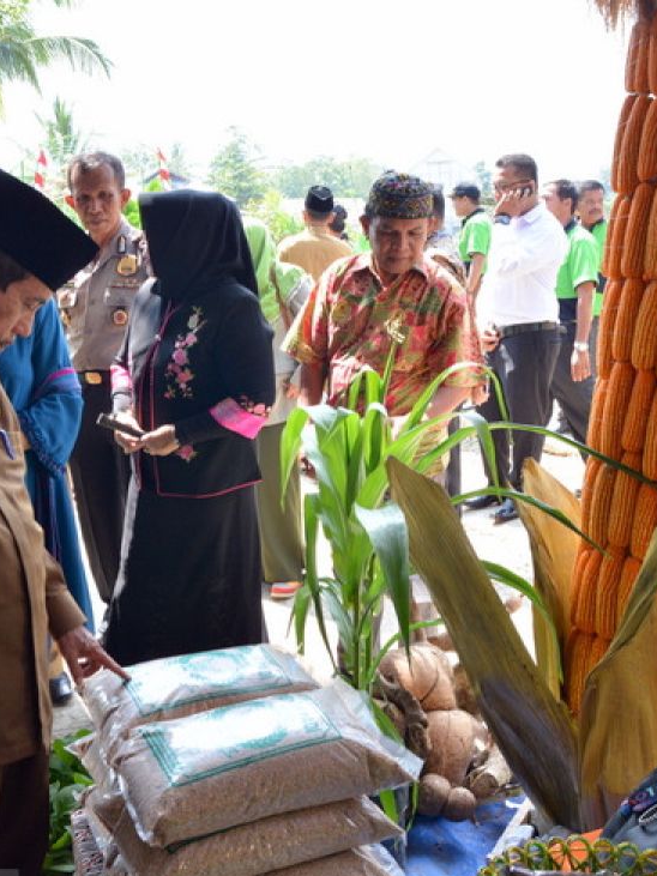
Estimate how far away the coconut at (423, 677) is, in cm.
295.1
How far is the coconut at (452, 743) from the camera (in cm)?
285.0
